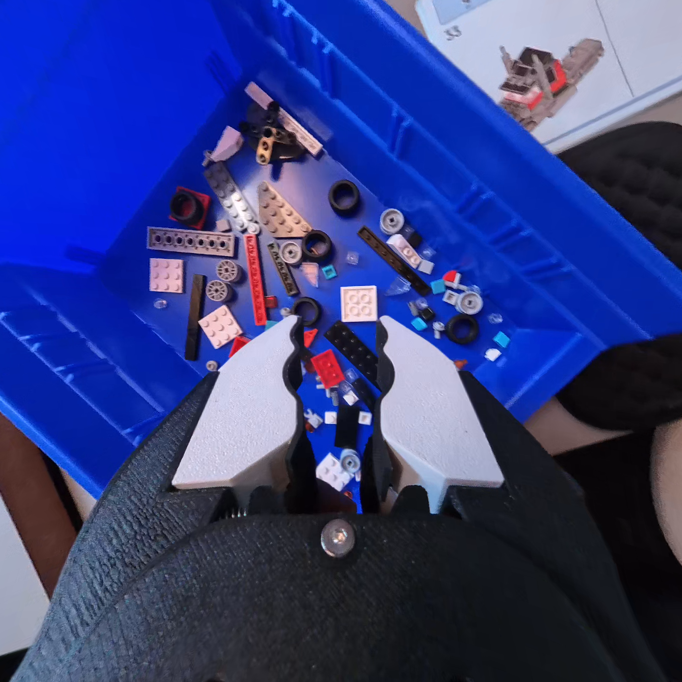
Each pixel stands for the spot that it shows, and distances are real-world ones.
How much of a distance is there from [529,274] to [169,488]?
0.168 meters

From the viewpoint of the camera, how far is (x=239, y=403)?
3.18 inches

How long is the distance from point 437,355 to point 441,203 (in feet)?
0.306

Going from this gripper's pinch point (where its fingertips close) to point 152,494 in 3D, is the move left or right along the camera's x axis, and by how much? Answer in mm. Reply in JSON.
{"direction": "left", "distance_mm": 38}

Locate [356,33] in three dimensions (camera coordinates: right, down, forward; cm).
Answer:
(0.6, -11.6, 10.8)

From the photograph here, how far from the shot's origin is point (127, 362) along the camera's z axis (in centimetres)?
17.8

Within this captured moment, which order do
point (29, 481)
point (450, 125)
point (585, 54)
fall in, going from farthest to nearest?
point (29, 481) > point (585, 54) > point (450, 125)

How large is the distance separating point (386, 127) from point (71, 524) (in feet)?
1.205

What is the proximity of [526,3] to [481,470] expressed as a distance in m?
0.284

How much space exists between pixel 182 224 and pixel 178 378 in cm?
11.2

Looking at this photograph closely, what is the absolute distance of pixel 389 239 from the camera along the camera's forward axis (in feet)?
0.629

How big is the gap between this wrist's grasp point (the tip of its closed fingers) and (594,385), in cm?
16.8

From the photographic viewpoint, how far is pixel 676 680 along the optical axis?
0.272 m

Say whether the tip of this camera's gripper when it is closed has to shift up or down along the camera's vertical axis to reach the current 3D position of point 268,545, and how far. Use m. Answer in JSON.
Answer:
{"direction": "down", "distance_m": 0.044}

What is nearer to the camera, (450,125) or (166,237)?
(450,125)

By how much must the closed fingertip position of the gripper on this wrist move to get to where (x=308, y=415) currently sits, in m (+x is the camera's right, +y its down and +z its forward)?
(-0.023, 0.065, 0.067)

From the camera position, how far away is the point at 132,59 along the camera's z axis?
0.150 m

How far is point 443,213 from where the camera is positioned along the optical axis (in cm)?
15.5

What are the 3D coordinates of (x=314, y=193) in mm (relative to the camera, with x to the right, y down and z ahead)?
(-19, -103, 199)

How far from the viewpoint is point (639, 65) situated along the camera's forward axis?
17.9 cm

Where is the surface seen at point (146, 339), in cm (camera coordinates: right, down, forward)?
(-13.9, -0.1, 20.5)

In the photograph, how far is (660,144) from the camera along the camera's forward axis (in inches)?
6.54

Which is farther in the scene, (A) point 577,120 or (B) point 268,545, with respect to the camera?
(A) point 577,120

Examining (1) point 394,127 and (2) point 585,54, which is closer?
(1) point 394,127

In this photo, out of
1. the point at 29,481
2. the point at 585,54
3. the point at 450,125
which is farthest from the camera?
the point at 29,481

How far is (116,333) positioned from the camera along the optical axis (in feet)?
0.622

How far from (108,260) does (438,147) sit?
236mm
